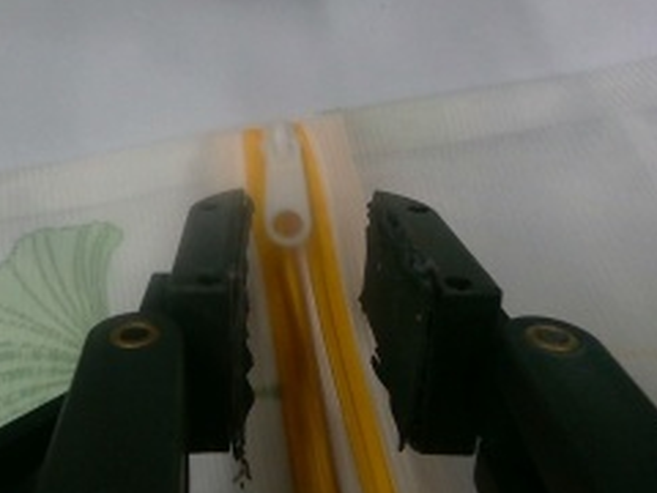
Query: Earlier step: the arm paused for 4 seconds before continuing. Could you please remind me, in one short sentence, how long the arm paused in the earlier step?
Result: The arm paused for 4 seconds.
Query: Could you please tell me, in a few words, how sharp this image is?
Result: Soft and slightly blurry
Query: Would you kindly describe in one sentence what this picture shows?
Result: Two dark gripper jaws are on either side of a yellow-orange zipper with a white pull, on a whitish material with a pale green leaf-like print at the left.
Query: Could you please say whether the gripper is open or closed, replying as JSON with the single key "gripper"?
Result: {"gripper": "open"}
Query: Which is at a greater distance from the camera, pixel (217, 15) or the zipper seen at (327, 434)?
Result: pixel (217, 15)
